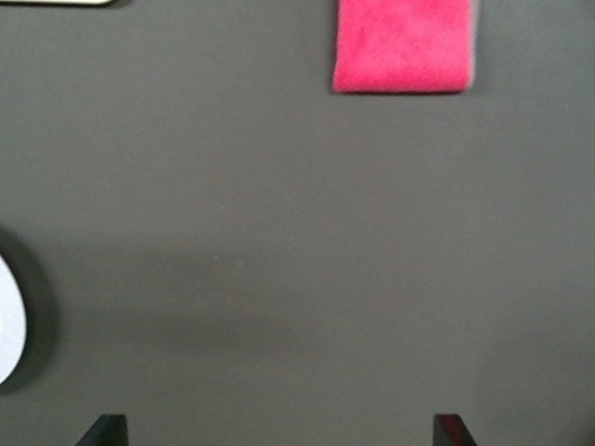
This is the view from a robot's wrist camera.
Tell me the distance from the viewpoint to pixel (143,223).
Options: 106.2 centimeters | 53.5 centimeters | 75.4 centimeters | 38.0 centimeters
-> 53.5 centimeters
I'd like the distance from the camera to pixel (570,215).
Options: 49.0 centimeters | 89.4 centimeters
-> 49.0 centimeters
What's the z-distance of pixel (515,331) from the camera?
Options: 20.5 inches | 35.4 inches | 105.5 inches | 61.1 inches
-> 20.5 inches
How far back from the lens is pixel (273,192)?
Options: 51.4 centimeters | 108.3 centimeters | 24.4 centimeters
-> 51.4 centimeters
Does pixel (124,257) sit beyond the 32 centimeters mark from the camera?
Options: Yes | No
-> Yes
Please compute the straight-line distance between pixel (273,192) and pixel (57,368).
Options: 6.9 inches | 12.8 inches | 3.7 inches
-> 12.8 inches
